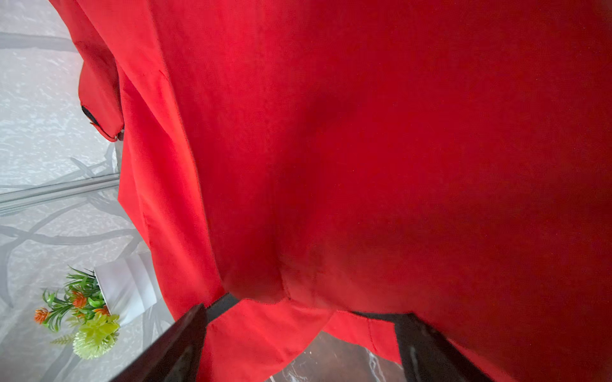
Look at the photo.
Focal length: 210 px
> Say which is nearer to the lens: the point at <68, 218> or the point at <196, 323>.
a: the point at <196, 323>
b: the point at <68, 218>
a
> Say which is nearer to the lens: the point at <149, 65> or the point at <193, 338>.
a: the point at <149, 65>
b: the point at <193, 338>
b
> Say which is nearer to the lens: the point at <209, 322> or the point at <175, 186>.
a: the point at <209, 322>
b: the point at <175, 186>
a
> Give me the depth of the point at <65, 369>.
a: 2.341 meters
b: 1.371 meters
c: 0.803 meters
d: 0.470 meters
d
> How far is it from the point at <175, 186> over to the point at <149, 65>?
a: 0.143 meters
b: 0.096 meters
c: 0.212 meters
b
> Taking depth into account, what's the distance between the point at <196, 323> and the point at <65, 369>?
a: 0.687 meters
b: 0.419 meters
a
